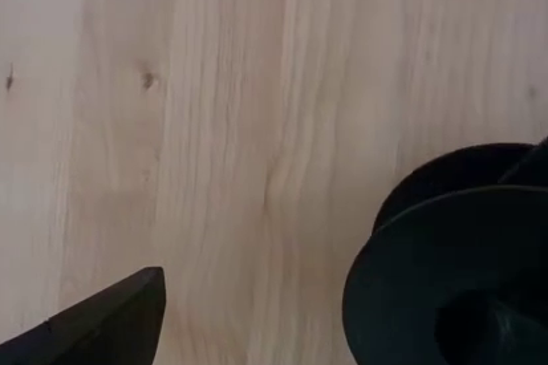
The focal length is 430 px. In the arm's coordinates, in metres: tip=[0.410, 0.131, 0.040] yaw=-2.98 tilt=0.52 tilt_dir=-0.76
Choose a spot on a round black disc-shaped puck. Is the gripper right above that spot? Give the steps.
Round black disc-shaped puck: pixel (510, 308)
Going straight down, the gripper lands at: (336, 274)
Offset right in the image ≈ 0.044 m
Offset up in the image ≈ 0.000 m
Image right, in the arm's axes = (cos(yaw), sin(yaw)) = (cos(-2.98), sin(-2.98)) = (-0.987, -0.161)
Image up, in the arm's axes = (-sin(yaw), cos(yaw)) = (0.161, -0.987)
Move = offset right * image right + offset up * image up = 0.044 * (-0.987, -0.161) + 0.000 * (0.161, -0.987) = (-0.043, -0.007) m
New position = tip + move = (0.410, 0.131) + (-0.043, -0.007) = (0.367, 0.124) m
Distance to move = sqrt((-0.043)^2 + (-0.007)^2) = 0.044 m
Lined up (within 0.02 m)? 0.044 >= 0.02, so no
